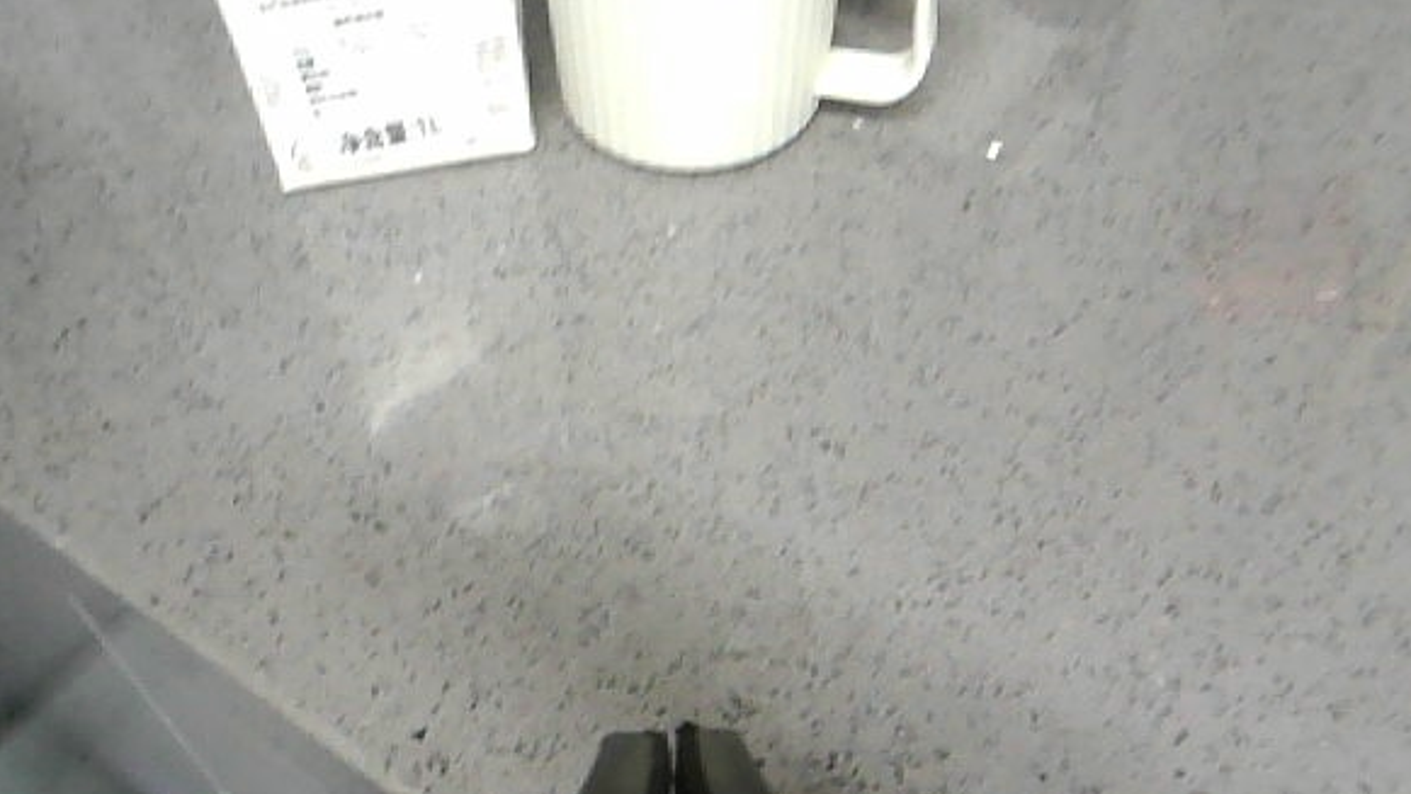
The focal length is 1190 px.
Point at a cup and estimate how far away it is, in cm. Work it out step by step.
Position in the image: (688, 71)
Edges: (559, 72), (924, 72)
Apparent size = 924 - 559 = 365 px
Actual size ~ 10.0 cm
Distance from the camera = focal length * actual size / apparent size = 1190 * 10.0 / 365 = 32.6 cm
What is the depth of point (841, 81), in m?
0.334
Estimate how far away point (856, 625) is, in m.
0.249
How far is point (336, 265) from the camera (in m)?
0.315
